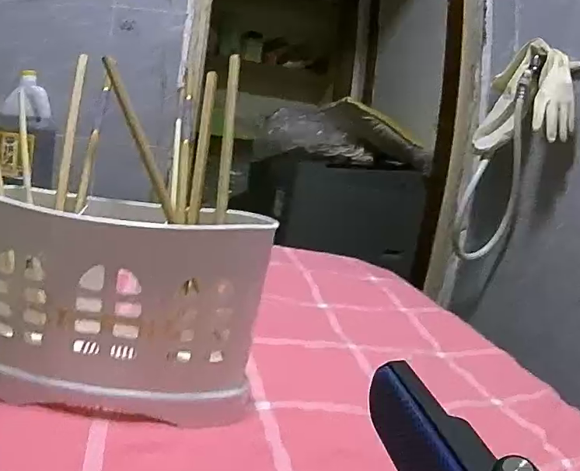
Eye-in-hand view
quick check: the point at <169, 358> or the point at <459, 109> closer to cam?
point at <169, 358>
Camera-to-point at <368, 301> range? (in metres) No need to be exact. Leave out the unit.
0.58
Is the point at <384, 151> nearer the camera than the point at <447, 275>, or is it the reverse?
point at <447, 275>
